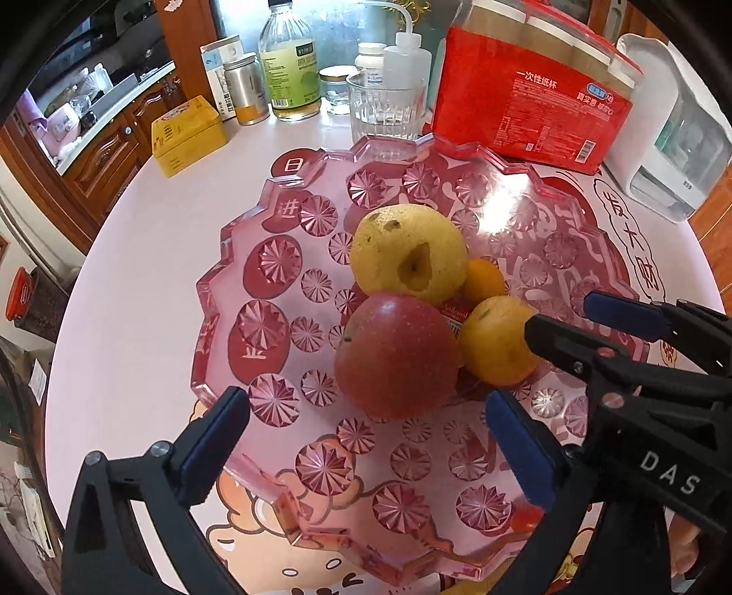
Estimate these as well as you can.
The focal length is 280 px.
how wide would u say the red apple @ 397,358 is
Probably around 0.060 meters.
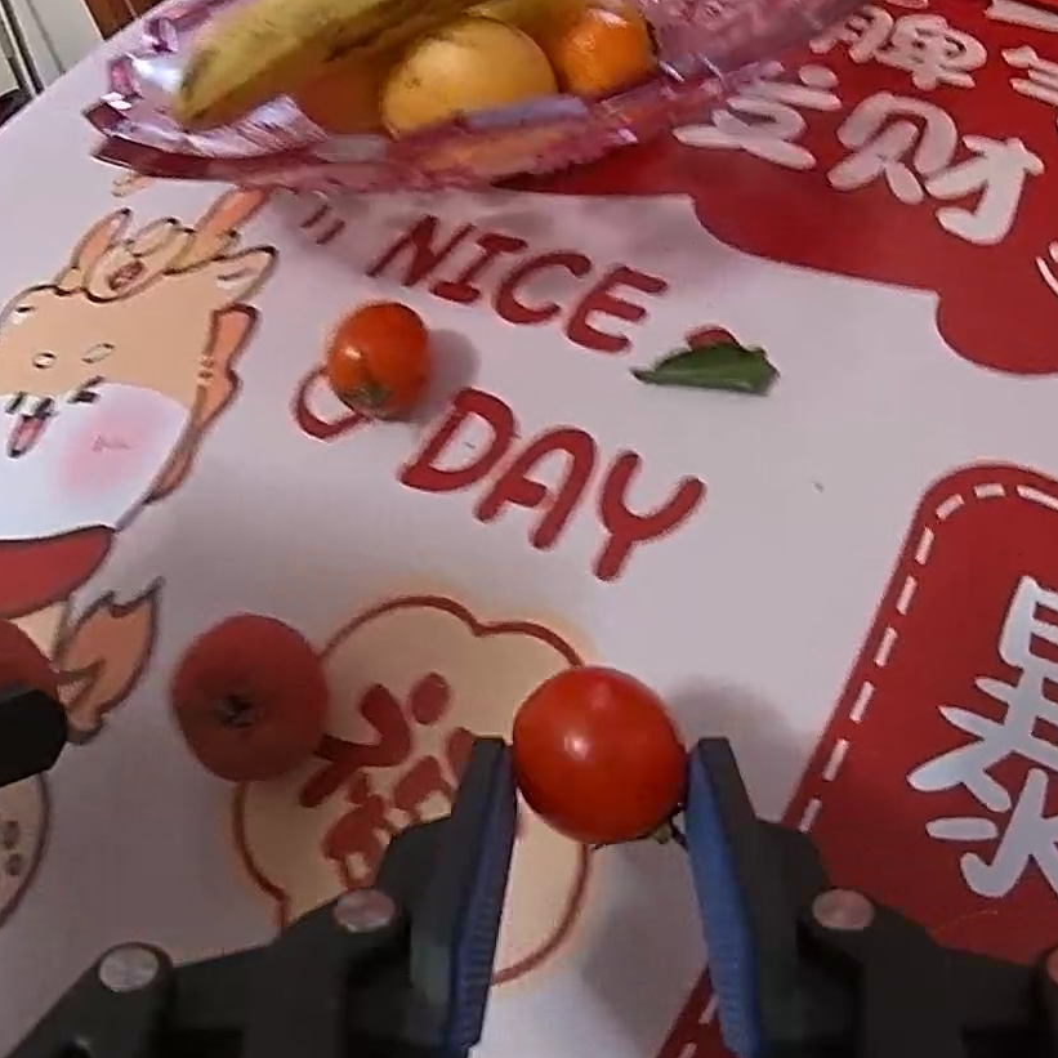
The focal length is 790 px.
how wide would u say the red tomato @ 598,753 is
Probably around 0.026 meters.
